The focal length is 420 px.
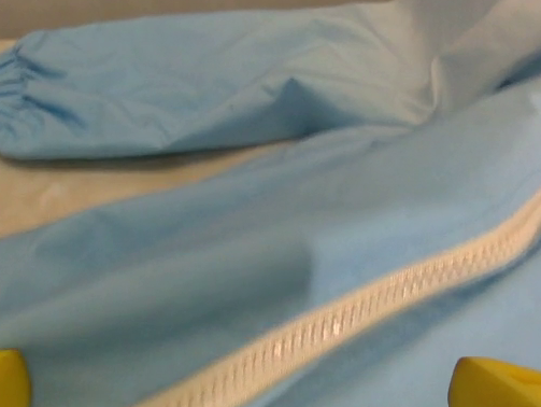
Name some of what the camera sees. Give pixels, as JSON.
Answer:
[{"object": "zipper", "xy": [329, 332]}]

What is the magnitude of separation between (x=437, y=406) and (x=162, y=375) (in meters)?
0.077

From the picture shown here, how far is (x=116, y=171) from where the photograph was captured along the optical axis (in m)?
0.245

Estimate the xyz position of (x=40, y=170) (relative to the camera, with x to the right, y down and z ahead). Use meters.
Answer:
(-0.138, -0.020, 0.243)

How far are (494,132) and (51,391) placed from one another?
166mm

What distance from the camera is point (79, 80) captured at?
0.275 m

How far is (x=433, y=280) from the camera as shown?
0.423 ft

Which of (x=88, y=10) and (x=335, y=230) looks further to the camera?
(x=88, y=10)

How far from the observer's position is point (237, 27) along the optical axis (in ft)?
1.003

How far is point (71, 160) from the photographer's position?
250 millimetres

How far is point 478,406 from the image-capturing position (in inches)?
3.26

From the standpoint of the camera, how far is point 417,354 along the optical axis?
128 millimetres

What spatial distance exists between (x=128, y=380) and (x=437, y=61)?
0.254 m

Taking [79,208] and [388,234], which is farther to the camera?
[79,208]

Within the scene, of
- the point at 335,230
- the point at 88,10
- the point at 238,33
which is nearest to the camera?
the point at 335,230

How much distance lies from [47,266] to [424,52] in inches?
10.32

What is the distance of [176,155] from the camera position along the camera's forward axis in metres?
0.258

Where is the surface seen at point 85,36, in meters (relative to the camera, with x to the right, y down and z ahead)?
(-0.135, -0.122, 0.302)
